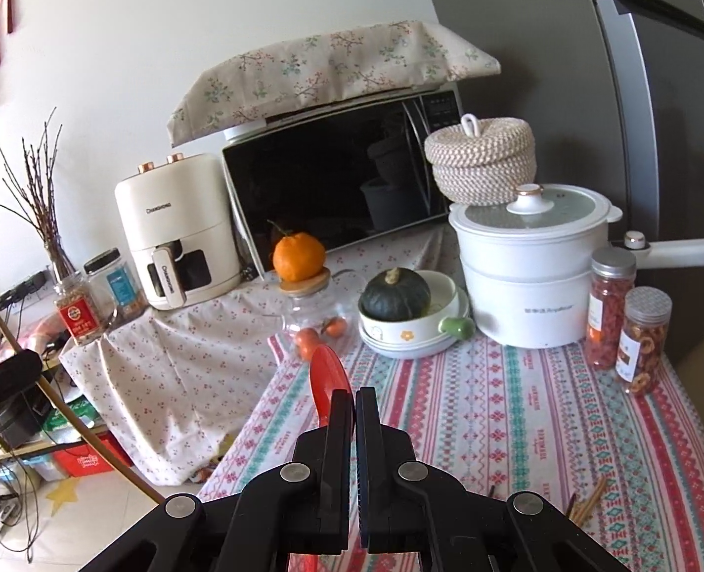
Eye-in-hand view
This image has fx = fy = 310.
Operator: Check: the spot at [652, 198] nearer than 24 cm to camera? Answer in JSON.
Robot: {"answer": false}
Operator: What's the spatial distance between the spot at [376, 338] and the spot at [515, 201] in cm? Answer in JSON.
Robot: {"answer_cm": 29.4}
Operator: which is deeper the spot at [131, 245] or the spot at [515, 201]
Answer in JSON.
Robot: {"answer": "spot at [131, 245]"}
Operator: Is the spot at [270, 24] in excess of 120 cm from the lens? Answer in JSON.
Robot: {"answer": false}
Operator: At what distance from the camera does the spot at [69, 173] appear in cm? Answer in JSON.
Robot: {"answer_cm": 76.3}
Operator: Calculate the distance from the spot at [131, 245] to the spot at [290, 289]. I need it in cm. Answer in JSON.
Robot: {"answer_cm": 40.5}
Operator: camera to the spot at [290, 289] distance pls
I need it in cm. Answer in JSON.
Robot: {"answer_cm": 57.0}
